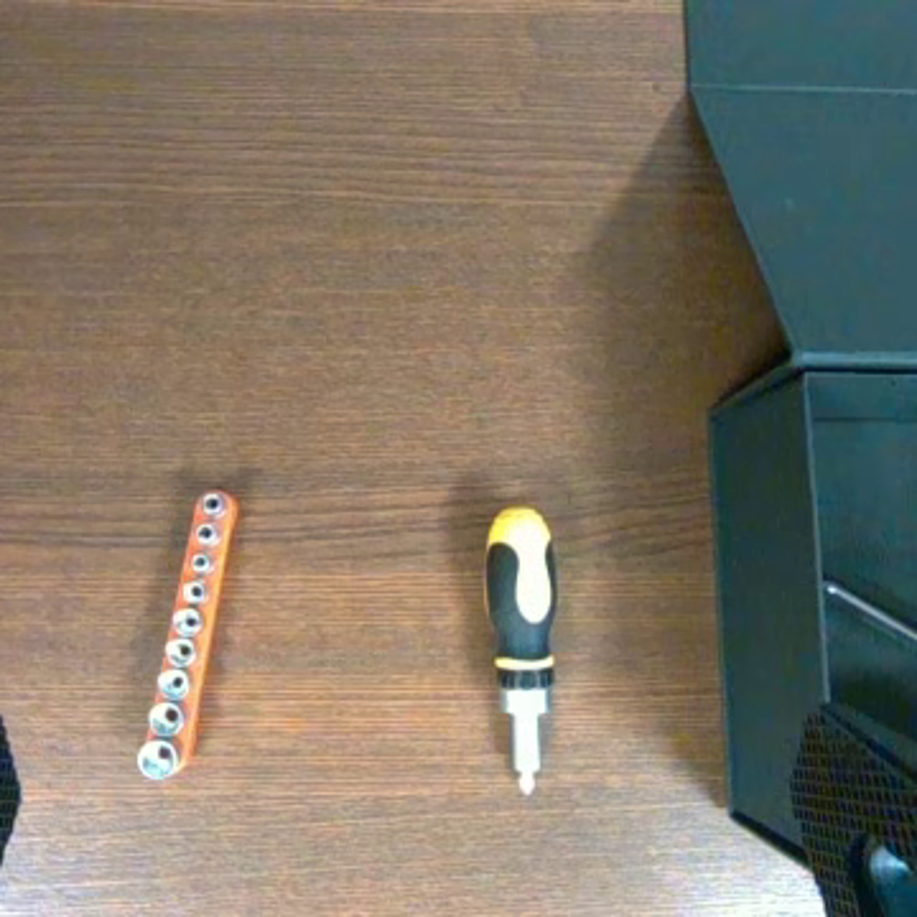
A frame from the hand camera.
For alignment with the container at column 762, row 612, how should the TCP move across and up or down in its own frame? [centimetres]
Right 14.2 centimeters; down 12.9 centimeters.
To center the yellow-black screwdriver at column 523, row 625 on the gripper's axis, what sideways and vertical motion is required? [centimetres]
Right 4.7 centimeters; down 13.9 centimeters.
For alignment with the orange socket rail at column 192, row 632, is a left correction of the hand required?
Yes.
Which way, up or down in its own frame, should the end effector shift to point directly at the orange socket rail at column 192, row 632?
Down.
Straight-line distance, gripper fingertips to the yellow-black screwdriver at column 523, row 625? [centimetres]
25.3 centimeters.
